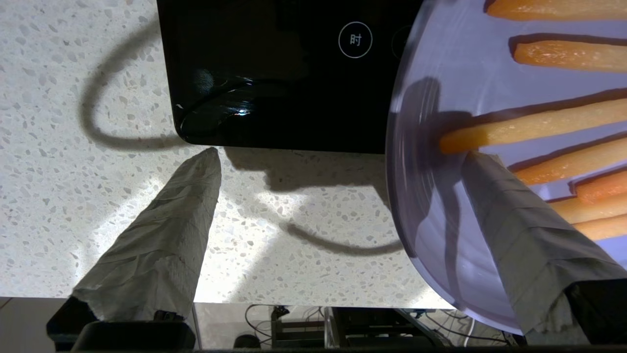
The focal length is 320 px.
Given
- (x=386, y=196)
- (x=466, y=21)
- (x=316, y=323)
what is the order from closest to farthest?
1. (x=466, y=21)
2. (x=386, y=196)
3. (x=316, y=323)

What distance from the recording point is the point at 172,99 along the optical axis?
126 millimetres

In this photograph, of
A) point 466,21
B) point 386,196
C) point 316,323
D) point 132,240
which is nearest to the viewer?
point 132,240

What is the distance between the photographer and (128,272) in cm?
7.0

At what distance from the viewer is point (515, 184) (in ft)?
0.331

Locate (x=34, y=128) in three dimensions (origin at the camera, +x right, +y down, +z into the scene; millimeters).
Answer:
(-121, -22, 137)

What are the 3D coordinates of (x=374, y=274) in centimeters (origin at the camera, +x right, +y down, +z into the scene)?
(3.4, 5.2, 17.3)

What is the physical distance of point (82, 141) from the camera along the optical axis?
0.139 meters

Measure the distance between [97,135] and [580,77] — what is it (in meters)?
0.198

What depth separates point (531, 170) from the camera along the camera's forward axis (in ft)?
0.446

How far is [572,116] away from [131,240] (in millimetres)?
160

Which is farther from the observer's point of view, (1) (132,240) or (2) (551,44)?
(2) (551,44)

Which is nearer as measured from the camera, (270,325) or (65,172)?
(65,172)

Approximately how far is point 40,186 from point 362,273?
0.165 metres

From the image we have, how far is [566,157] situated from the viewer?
13.2cm

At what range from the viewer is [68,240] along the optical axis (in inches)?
6.42

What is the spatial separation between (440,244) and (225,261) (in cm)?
10.9

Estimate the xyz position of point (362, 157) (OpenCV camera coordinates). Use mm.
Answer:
(22, -10, 142)

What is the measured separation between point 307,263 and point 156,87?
0.110 m

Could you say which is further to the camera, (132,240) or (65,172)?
(65,172)

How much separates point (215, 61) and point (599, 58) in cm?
13.8

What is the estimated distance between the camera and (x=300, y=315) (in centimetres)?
135.2

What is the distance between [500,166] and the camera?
0.366 feet
